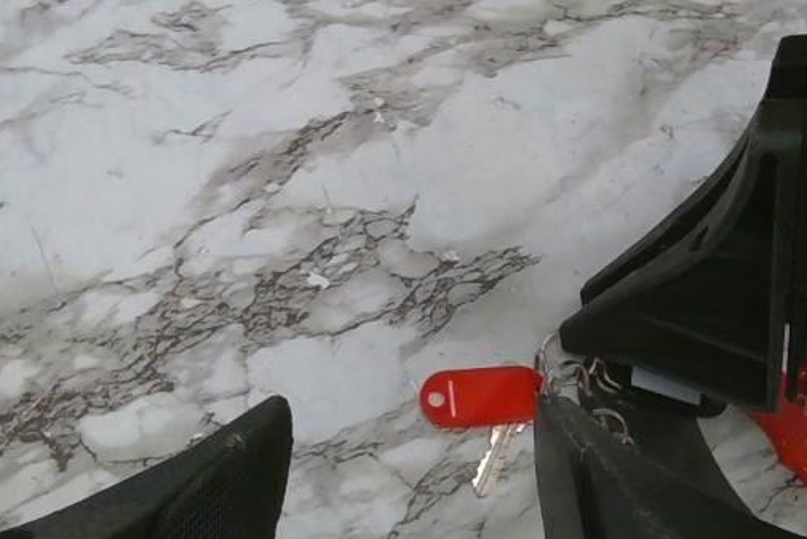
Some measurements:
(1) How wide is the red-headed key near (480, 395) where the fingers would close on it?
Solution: 21 millimeters
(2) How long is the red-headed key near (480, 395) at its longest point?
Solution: 44 millimeters
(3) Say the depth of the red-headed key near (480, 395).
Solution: 257 millimeters
